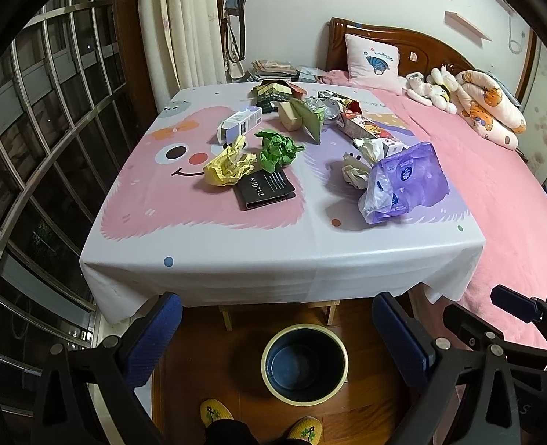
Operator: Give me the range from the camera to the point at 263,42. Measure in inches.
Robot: 44.9
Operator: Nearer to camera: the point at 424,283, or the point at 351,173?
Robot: point at 351,173
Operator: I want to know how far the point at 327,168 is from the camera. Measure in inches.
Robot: 14.0
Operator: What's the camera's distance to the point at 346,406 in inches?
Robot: 23.7
